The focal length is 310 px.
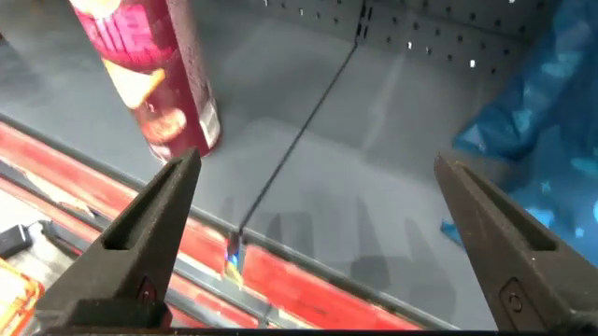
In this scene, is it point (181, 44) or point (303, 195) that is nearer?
point (181, 44)

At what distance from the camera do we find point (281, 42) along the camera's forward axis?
15.60 inches

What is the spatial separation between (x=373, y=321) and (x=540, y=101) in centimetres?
21.3

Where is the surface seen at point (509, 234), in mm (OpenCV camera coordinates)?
(56, 18, 80)

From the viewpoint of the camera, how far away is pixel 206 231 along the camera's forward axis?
0.244 metres

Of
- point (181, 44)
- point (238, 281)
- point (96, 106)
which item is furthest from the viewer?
point (96, 106)

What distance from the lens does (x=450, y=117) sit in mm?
333

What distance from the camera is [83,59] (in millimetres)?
380

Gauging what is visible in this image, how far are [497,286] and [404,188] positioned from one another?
0.666 feet

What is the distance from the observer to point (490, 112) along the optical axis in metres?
0.286

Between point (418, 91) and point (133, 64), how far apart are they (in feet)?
0.981

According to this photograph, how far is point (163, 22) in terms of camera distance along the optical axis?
17.3 centimetres

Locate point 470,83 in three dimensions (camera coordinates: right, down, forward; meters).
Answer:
(0.200, -0.098, 0.352)

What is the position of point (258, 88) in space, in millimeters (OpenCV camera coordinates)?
(-45, -92, 351)

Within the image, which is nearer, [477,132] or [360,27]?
[477,132]

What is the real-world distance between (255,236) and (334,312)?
83mm

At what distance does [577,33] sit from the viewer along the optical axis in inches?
8.07

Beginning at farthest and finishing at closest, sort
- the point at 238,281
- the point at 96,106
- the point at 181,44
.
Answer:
the point at 96,106
the point at 238,281
the point at 181,44

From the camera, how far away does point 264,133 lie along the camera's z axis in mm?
311

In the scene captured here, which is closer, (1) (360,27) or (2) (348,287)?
(2) (348,287)

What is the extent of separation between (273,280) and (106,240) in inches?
6.90

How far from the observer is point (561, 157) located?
19.0cm
